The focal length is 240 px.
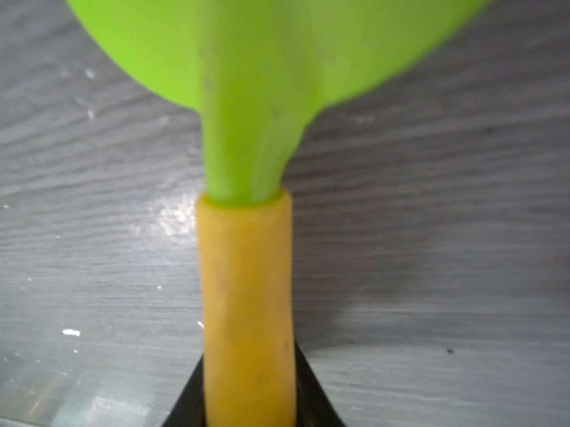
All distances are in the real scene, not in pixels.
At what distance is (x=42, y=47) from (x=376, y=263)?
8.9 centimetres

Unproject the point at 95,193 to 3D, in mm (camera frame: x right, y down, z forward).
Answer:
(-53, -5, 62)

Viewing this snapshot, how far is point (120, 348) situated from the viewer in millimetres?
115

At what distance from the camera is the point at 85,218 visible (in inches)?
2.65

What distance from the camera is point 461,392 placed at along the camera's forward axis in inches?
3.81

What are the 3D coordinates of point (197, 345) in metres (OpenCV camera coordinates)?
(-0.039, 0.055, 0.103)

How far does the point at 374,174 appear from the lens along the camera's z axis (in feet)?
0.17

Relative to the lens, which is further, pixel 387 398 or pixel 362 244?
pixel 387 398

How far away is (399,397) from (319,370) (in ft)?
0.11

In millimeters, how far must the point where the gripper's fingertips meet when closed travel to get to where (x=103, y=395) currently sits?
160

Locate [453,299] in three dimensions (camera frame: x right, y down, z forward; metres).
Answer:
(0.045, 0.022, 0.071)

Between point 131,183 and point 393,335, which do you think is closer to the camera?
point 131,183

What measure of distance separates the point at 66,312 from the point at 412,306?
0.14 meters

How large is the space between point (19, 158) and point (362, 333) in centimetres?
11.4

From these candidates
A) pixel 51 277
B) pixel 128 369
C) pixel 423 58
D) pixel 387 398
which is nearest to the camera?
pixel 423 58

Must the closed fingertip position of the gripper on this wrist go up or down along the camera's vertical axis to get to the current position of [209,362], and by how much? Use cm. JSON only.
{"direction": "up", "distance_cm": 1.7}

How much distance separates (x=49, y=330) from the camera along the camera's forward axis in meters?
0.11

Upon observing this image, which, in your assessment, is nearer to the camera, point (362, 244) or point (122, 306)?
point (362, 244)

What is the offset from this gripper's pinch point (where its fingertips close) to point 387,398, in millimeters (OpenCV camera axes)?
(54, 22, 13)

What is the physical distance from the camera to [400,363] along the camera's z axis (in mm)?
91

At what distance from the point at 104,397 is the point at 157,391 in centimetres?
6.5

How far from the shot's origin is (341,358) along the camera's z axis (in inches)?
3.72

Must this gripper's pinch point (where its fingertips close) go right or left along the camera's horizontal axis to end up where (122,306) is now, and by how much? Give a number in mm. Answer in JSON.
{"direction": "left", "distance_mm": 57}

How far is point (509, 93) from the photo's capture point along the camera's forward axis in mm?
44

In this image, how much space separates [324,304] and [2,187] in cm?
10.6

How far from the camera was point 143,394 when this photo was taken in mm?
148

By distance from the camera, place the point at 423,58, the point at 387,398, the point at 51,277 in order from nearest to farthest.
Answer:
the point at 423,58, the point at 51,277, the point at 387,398
